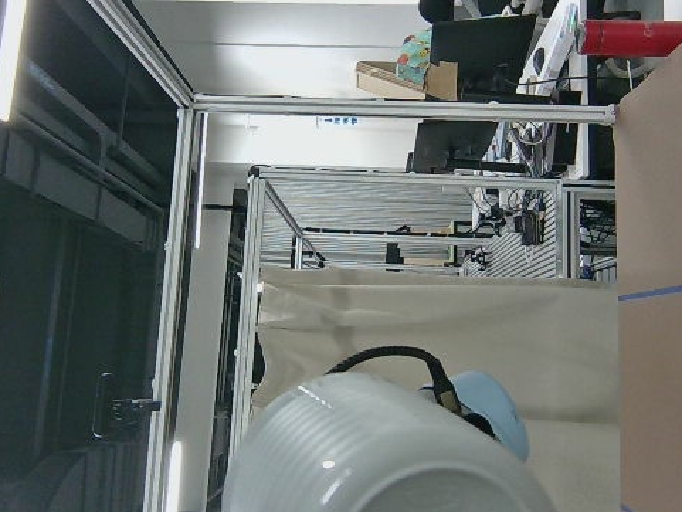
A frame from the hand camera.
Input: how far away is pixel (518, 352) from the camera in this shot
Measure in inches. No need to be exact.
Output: 74in, roughly.
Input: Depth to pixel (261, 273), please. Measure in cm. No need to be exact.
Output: Roughly 198cm from the viewpoint.
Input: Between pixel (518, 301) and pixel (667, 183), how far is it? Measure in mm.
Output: roughly 831mm
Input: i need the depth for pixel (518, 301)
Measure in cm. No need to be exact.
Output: 190cm.
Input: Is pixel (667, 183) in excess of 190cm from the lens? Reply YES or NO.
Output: NO
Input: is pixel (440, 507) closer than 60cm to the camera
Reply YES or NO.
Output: YES
